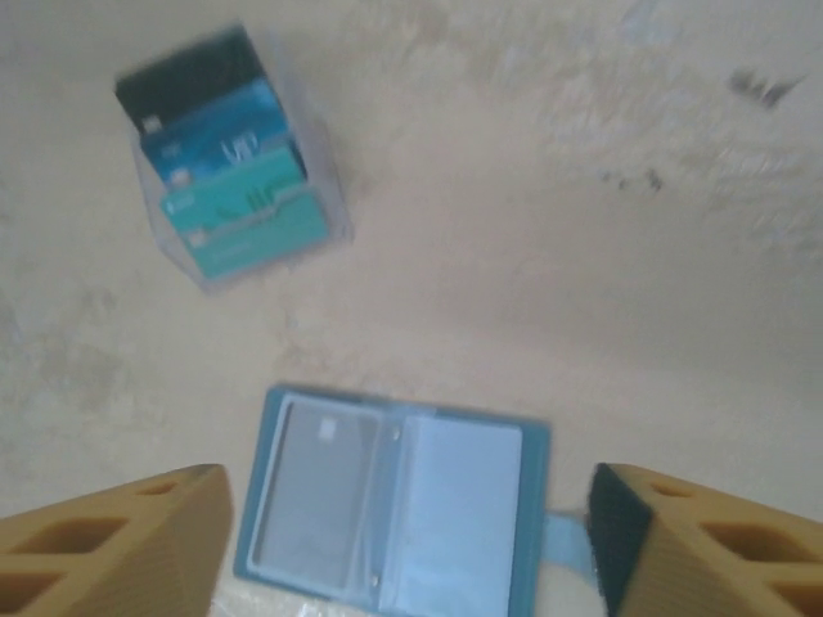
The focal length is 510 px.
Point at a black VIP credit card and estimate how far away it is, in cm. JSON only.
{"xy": [172, 86], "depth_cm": 29.9}
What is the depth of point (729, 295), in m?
0.250
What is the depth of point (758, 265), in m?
0.251
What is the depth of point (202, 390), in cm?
31.4
